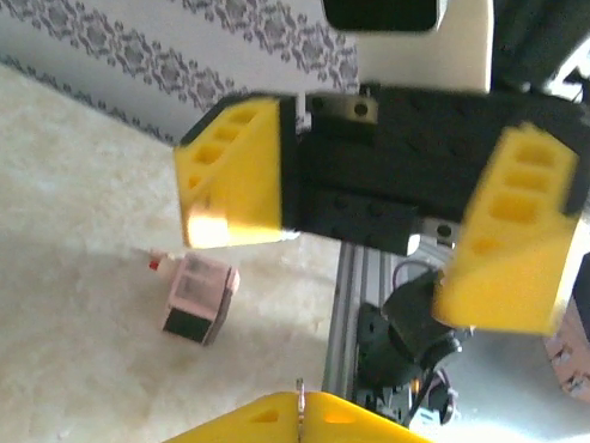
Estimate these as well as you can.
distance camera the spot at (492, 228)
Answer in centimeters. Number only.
11.3

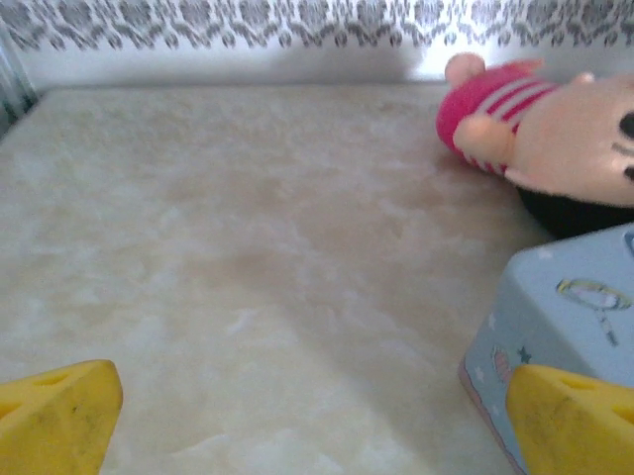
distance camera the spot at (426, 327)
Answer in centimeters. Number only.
20.7

